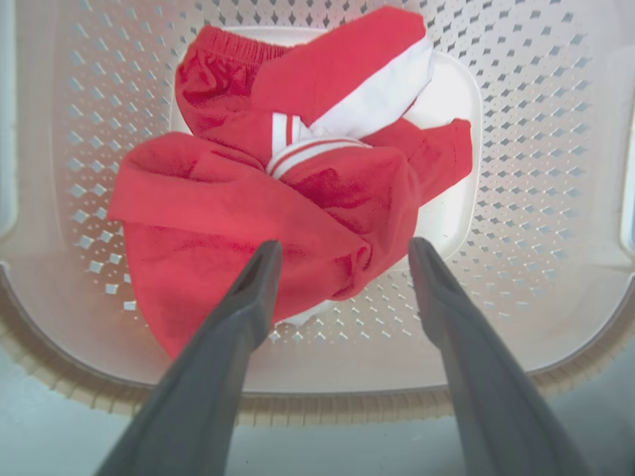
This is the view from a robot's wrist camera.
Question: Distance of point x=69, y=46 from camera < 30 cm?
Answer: Yes.

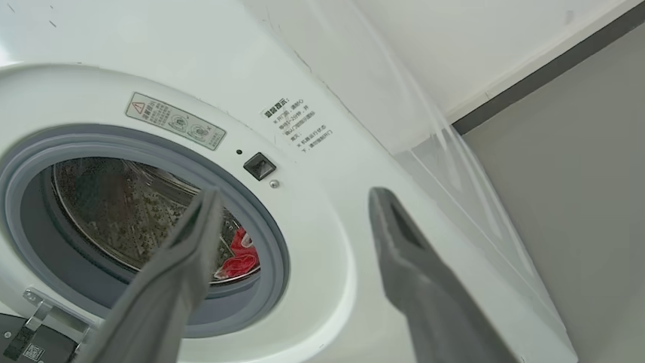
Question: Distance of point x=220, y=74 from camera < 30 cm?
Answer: Yes.

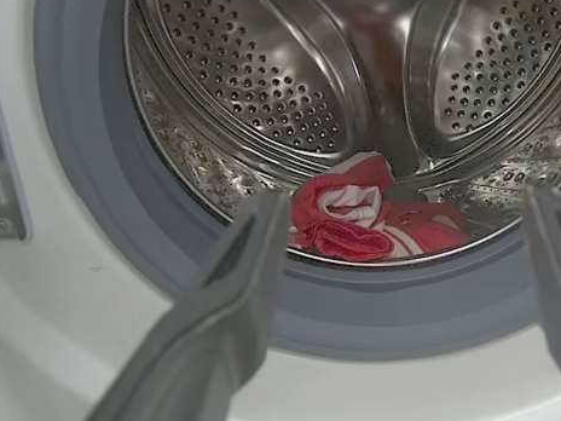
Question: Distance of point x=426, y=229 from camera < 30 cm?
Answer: No.

